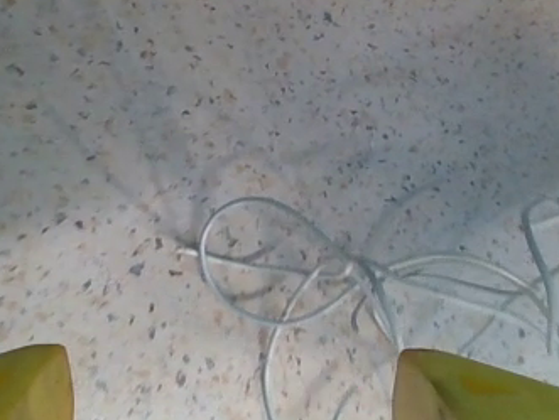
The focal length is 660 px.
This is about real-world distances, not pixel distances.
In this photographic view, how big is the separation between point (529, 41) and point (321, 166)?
0.126m

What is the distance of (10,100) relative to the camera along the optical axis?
17.1cm

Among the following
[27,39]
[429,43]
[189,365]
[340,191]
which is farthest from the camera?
[429,43]

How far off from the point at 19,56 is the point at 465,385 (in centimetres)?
14.4

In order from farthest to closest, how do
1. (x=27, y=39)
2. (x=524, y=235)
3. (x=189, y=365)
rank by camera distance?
(x=524, y=235) > (x=189, y=365) > (x=27, y=39)

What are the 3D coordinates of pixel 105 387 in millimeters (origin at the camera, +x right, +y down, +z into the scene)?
(-48, 48, 182)

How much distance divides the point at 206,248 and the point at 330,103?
0.223ft

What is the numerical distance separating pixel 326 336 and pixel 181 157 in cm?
7.6

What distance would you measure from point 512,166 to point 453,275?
2.20 inches

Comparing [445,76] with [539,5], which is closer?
[445,76]

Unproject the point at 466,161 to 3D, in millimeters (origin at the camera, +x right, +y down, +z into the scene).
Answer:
(72, -19, 260)

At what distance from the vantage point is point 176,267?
19.5 cm

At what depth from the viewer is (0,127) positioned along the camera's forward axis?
16.9 cm

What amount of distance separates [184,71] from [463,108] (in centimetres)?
11.9

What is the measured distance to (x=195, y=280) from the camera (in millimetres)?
197

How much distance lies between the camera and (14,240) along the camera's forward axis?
170 mm

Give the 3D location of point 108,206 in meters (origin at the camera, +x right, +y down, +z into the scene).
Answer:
(-0.048, -0.001, 0.184)

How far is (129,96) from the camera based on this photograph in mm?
189

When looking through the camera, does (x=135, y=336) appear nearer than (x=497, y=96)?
Yes

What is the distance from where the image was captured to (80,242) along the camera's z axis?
0.179m

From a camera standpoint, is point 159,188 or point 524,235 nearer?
point 159,188

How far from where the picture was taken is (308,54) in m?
0.223

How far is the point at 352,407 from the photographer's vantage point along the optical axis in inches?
8.86
